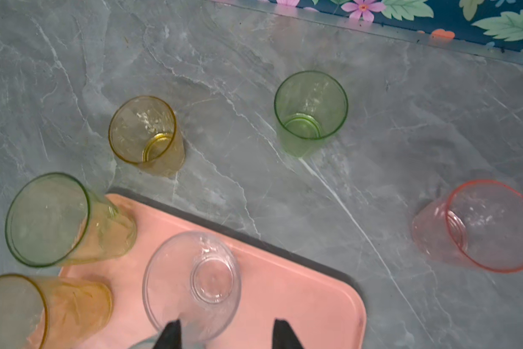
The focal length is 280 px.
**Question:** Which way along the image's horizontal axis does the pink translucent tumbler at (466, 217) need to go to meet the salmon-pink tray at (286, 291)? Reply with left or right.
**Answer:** left

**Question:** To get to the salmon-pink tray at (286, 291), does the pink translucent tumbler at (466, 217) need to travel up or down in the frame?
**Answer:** down

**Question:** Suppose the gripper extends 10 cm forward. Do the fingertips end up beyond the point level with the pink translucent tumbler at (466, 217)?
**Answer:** no

